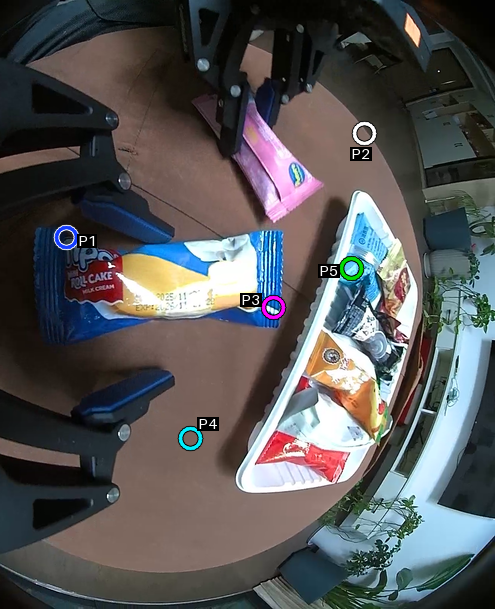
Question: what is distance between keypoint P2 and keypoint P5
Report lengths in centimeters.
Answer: Looks like 28cm.

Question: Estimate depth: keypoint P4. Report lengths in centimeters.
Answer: I'd estimate 13cm.

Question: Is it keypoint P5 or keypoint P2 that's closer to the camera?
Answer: Keypoint P5 sits closer.

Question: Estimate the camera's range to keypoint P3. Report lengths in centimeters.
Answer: It's about 13cm away.

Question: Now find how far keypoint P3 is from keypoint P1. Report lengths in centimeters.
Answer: About 11cm.

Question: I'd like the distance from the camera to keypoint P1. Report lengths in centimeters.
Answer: Estimated at 8cm.

